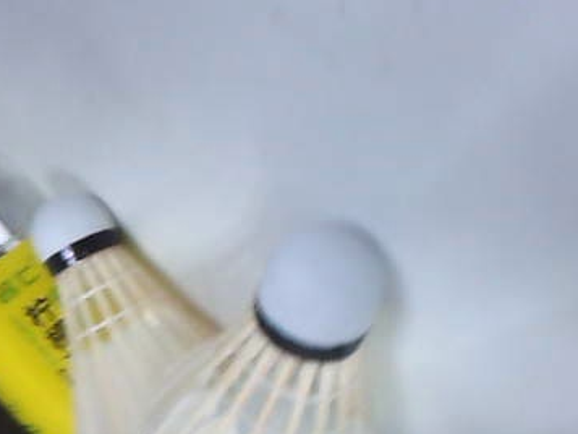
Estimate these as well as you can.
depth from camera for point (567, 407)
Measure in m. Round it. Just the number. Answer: 0.15
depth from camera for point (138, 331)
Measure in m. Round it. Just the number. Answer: 0.22
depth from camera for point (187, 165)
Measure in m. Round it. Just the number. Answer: 0.19
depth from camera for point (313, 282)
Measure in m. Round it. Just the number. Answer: 0.15
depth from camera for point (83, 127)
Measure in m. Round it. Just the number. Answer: 0.22
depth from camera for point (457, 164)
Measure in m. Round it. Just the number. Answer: 0.13
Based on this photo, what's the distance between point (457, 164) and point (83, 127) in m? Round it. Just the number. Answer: 0.13
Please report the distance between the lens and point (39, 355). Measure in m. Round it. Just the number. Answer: 0.26
